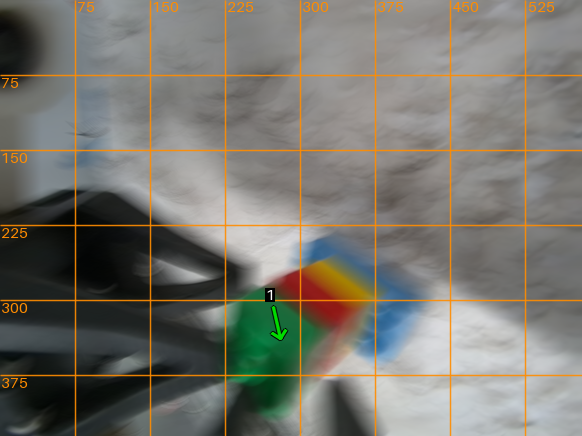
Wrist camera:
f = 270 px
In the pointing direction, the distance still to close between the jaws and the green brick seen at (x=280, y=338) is 0.7 cm.
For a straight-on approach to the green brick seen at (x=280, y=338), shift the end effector 0.2 cm to the left and 1.9 cm up.
